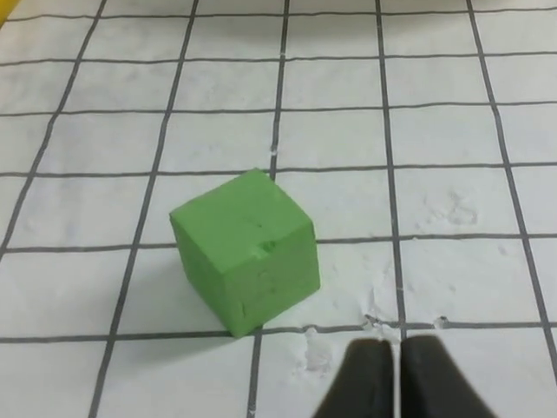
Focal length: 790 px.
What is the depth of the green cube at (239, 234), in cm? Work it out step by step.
Real size: about 4.8 cm
Edges: (211, 190), (288, 309)
Size in the image = sqrt((288 - 211)^2 + (309 - 190)^2) = 142 px
Distance = focal length * real size / size in the image = 790 * 4.8 / 142 = 26.7 cm
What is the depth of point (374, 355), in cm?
10.7
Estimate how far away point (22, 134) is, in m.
0.34
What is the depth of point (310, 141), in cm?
33.6
